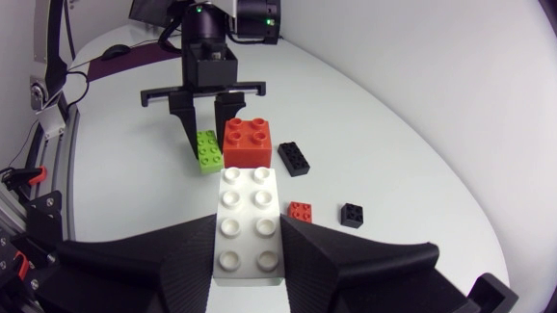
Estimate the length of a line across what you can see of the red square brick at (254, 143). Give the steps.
Real size ≈ 3.3 cm
Opposite edges: (224, 143), (271, 143)
Size in pixels = 271 − 224 = 47 px
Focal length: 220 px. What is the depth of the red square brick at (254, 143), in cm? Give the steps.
Distance = focal length × real size / size in pixels = 220 × 3.3 / 47 = 15.4 cm
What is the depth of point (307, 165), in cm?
35.9
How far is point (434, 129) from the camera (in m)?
0.500
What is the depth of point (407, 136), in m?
0.521
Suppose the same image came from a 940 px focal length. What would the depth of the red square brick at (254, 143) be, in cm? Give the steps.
Distance = focal length × real size / size in pixels = 940 × 3.3 / 47 = 66.0 cm
